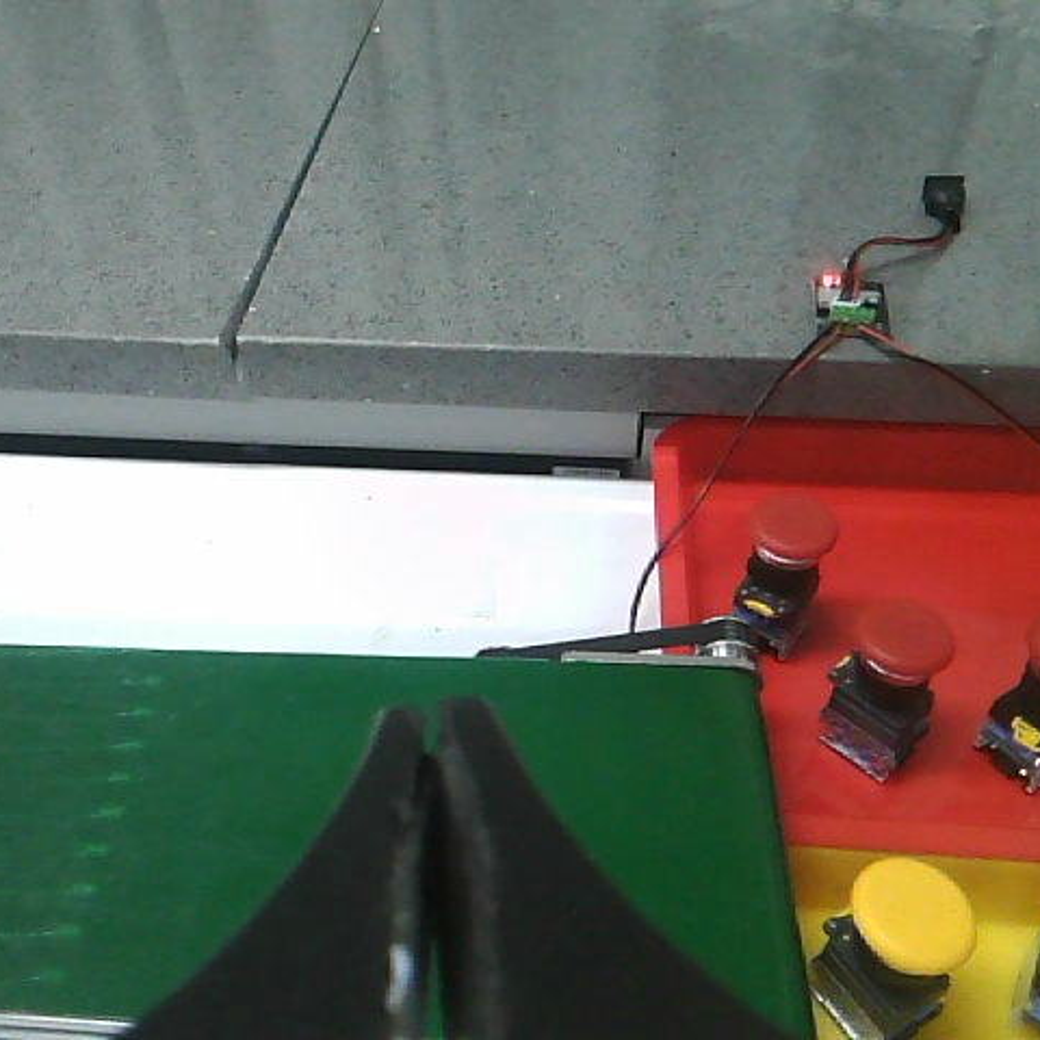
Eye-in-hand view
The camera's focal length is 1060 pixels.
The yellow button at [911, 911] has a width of 36 millimeters.
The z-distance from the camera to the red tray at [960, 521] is 572 millimeters.
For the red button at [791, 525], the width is 37 millimeters.
